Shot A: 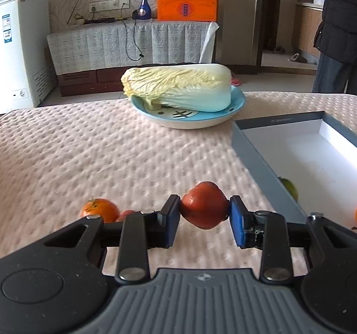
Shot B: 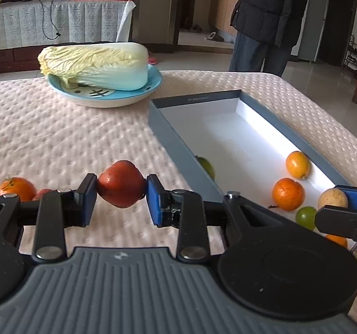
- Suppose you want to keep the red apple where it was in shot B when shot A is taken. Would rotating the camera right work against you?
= no
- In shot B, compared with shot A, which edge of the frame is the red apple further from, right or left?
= right
